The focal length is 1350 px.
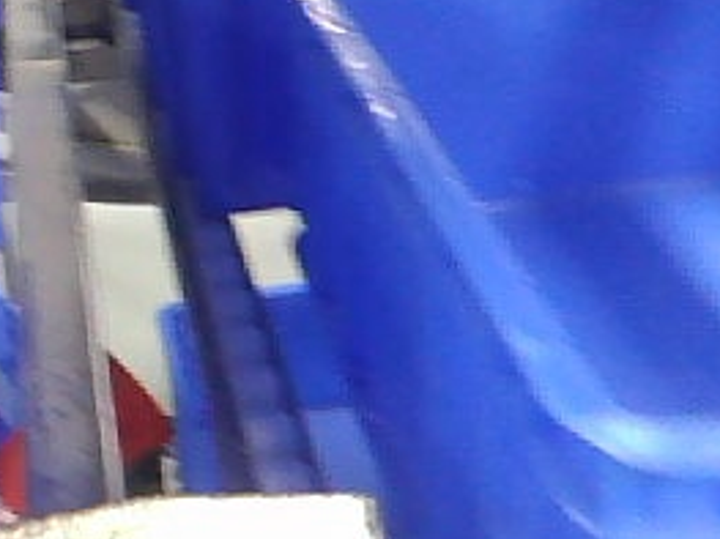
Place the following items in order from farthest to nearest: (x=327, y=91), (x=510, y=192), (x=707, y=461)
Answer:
1. (x=510, y=192)
2. (x=327, y=91)
3. (x=707, y=461)

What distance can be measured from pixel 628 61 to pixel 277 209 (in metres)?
0.198

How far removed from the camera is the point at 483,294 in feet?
1.150

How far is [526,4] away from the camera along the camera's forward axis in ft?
2.152

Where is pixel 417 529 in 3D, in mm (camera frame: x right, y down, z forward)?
(21, 97, 506)

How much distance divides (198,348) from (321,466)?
4.40 inches

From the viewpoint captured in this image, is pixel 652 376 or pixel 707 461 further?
pixel 652 376

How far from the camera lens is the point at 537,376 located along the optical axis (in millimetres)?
321

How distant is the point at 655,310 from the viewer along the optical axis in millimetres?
678

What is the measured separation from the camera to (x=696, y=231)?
729 mm

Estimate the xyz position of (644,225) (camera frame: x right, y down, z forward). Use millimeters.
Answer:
(145, -22, 729)

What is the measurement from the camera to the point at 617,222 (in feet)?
2.367

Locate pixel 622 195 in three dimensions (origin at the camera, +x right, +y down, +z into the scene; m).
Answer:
(0.134, -0.038, 0.732)

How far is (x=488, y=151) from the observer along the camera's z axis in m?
0.690

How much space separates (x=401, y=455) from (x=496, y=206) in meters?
0.230

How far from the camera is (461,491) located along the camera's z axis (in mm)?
420

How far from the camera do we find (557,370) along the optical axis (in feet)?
1.056

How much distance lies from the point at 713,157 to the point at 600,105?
7.2 cm

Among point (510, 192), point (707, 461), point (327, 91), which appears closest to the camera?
point (707, 461)

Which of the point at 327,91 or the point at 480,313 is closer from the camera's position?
the point at 480,313

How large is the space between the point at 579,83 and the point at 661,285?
0.108 m

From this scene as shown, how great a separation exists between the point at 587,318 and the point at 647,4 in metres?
0.150

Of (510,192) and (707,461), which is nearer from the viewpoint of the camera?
(707,461)
